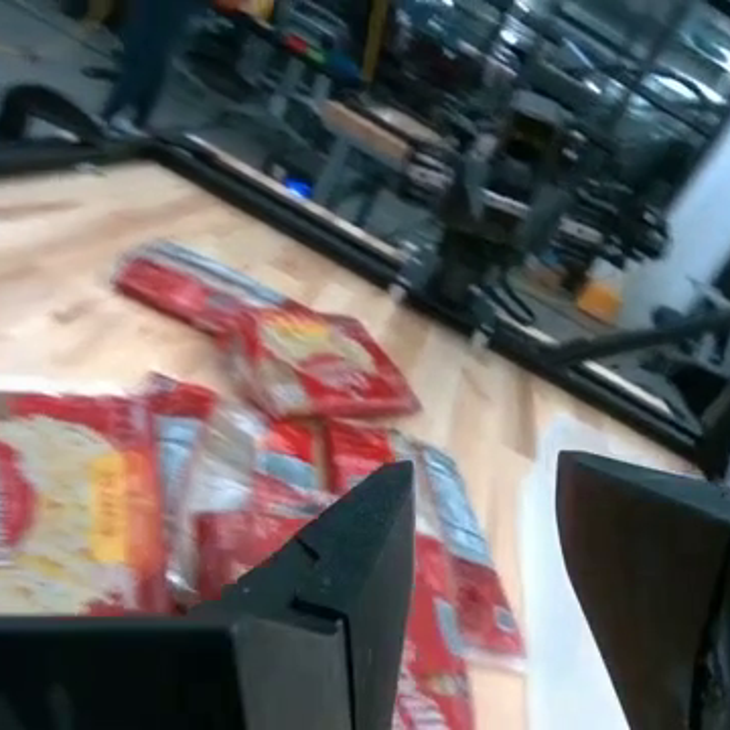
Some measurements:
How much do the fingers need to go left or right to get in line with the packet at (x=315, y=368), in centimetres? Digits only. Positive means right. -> -8.7
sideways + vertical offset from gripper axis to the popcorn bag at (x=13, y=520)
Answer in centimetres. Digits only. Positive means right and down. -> (-16.8, 8.4)
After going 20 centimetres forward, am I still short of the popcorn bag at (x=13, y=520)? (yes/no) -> No.
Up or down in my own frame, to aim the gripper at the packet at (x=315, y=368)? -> down
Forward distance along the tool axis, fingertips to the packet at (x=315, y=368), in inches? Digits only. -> 13.5
